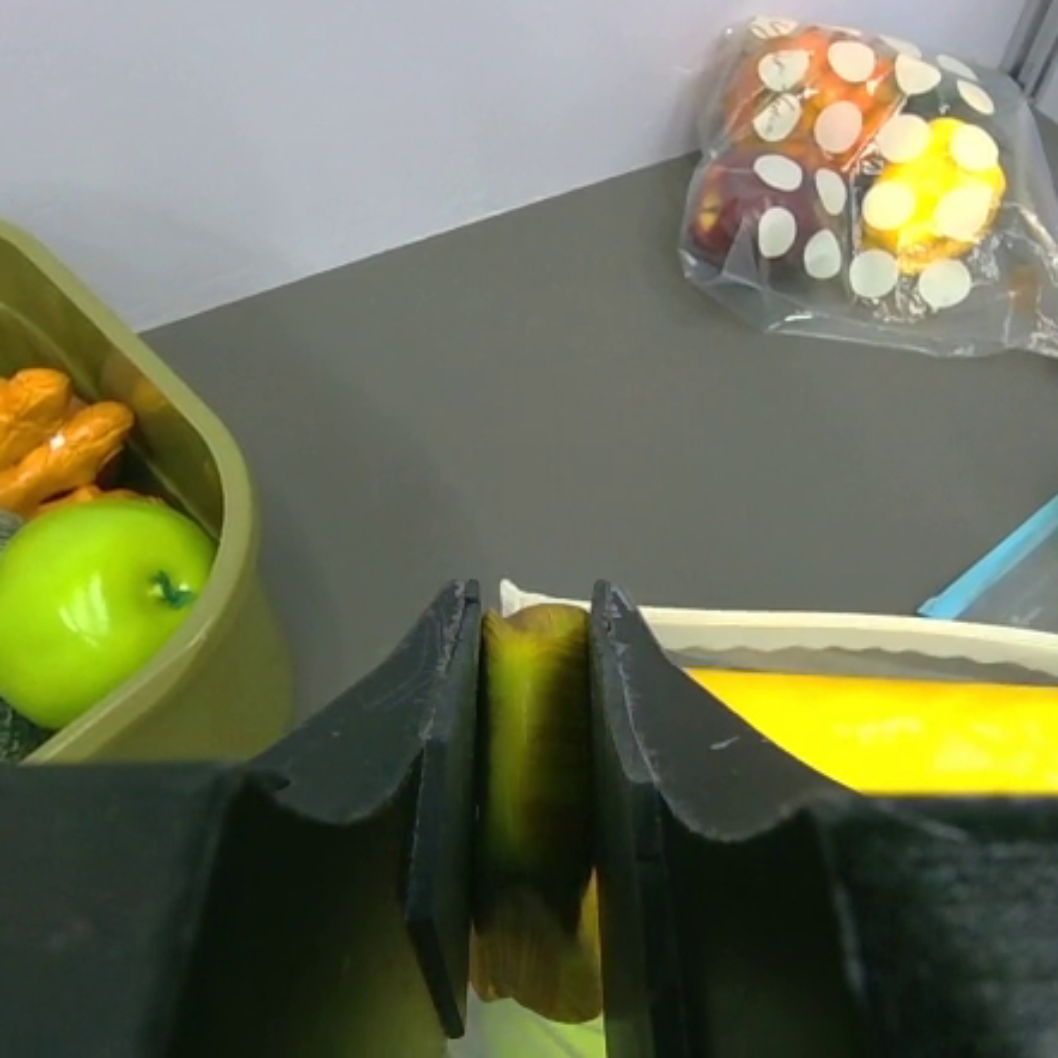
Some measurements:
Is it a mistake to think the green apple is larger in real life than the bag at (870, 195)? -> Yes
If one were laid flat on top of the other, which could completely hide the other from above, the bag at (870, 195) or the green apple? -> The bag
